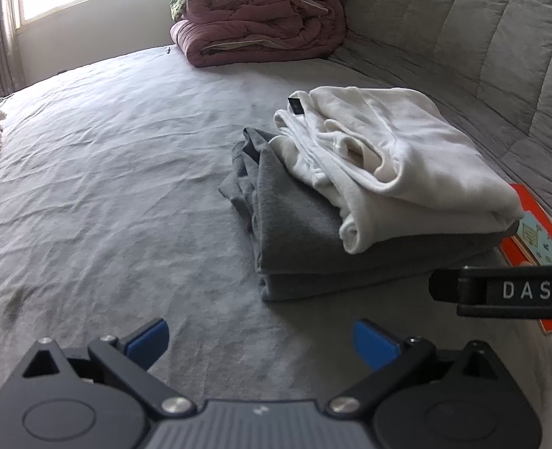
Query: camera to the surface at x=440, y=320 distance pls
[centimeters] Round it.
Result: About 19 cm from the camera.
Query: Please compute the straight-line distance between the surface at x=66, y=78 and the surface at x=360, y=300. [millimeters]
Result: 1272 mm or so.
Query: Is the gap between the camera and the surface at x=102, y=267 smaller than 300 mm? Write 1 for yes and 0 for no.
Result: 1
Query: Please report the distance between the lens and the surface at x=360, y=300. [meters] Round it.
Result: About 0.20 m from the camera.
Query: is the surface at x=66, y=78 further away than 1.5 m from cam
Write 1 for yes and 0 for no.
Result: 0
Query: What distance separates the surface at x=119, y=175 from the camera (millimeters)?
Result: It's 305 mm away.
